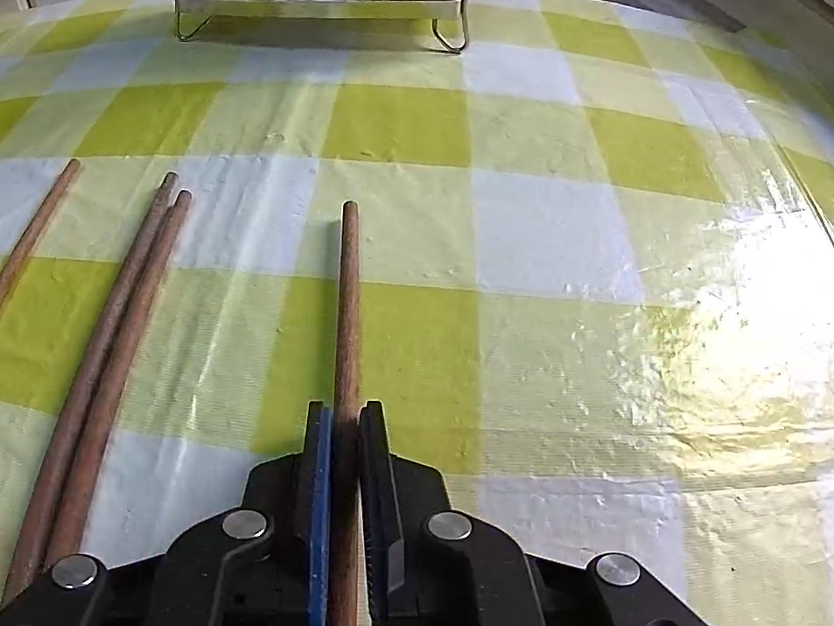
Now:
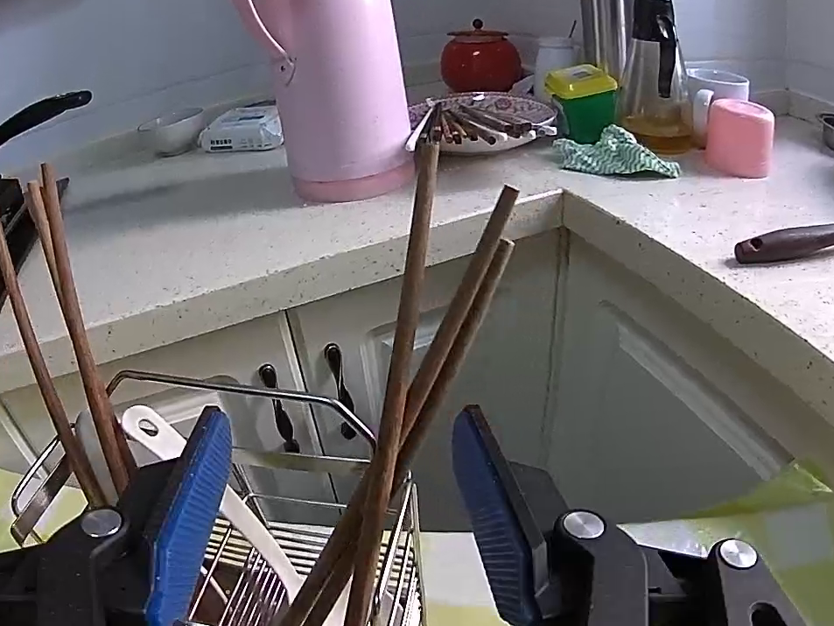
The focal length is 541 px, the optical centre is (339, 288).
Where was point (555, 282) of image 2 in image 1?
out of view
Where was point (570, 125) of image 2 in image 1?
out of view
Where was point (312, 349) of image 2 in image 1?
out of view
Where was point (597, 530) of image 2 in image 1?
on the gripper
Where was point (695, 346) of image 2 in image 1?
out of view
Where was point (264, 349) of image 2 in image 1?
out of view
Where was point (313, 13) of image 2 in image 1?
out of view
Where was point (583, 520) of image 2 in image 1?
on the gripper
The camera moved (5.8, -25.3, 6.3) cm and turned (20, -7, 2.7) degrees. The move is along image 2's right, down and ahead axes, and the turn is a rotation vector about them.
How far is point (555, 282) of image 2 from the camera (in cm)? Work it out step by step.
In image 1: out of view, so can't triangulate
Depth ≈ 55.1 cm
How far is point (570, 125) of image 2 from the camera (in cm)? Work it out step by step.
In image 1: out of view, so can't triangulate
Depth ≈ 55.5 cm
